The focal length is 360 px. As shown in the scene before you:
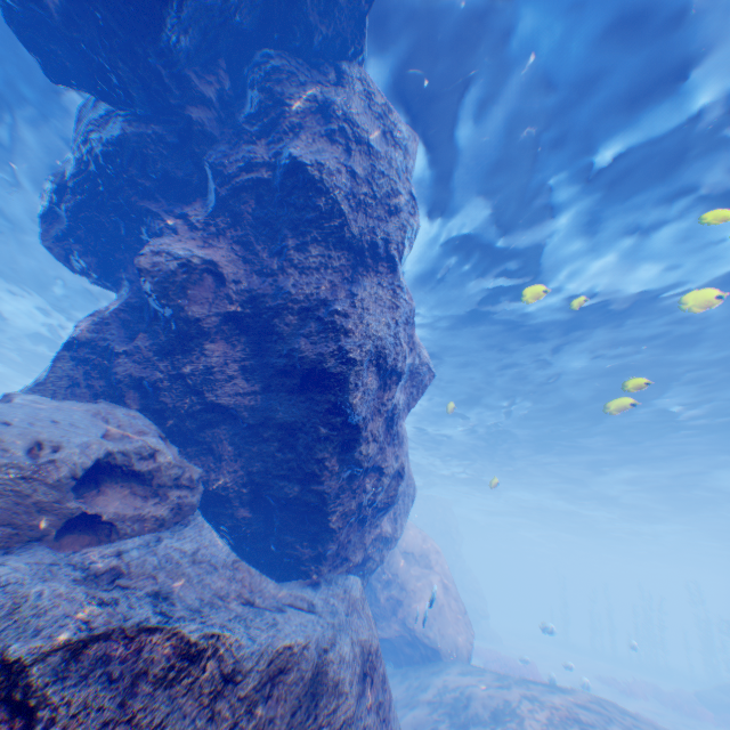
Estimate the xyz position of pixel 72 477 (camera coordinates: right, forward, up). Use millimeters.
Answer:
(-3573, 4457, -1372)

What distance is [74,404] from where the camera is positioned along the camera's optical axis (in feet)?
18.3

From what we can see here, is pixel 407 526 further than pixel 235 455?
Yes

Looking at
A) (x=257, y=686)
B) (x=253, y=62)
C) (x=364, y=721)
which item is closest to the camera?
(x=257, y=686)

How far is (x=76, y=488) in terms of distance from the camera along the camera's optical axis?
5105 millimetres

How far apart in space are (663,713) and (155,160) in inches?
1274

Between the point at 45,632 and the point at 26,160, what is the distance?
14152 mm

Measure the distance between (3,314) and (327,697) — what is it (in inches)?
1075

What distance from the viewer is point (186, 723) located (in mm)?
2877

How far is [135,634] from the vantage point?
2.88 m

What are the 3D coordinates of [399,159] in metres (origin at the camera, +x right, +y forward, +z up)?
(0.66, 6.96, 3.93)

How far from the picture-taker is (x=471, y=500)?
42.5 meters

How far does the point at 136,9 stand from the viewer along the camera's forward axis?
4.95 m

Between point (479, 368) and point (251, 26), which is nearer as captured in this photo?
point (251, 26)

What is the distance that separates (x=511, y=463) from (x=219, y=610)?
27721 mm

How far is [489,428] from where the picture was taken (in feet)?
74.5

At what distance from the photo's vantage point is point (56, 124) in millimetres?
9828

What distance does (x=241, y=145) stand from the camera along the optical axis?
20.9ft

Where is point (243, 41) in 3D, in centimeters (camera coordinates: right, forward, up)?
(-199, 598, 529)

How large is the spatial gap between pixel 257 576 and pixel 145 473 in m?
2.22

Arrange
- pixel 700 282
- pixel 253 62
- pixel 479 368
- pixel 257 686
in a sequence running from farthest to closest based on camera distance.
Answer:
pixel 479 368 > pixel 700 282 > pixel 253 62 > pixel 257 686

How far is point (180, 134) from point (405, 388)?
6278 mm

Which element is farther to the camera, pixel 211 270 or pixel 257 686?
pixel 211 270
